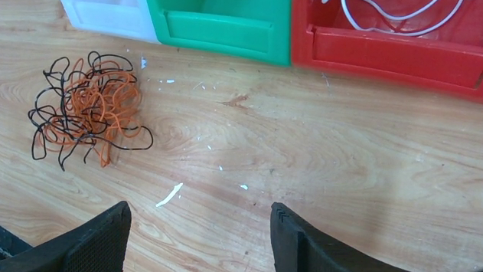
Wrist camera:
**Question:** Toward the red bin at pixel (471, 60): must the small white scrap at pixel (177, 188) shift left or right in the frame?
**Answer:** right

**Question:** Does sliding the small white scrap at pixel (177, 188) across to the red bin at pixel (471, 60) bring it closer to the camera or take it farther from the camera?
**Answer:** closer

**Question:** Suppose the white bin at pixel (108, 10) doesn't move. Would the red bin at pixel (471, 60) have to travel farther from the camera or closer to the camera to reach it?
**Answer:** farther

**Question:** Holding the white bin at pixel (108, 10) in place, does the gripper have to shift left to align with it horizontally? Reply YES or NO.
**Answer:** YES

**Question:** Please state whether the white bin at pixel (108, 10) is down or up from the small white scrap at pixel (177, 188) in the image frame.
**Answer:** up

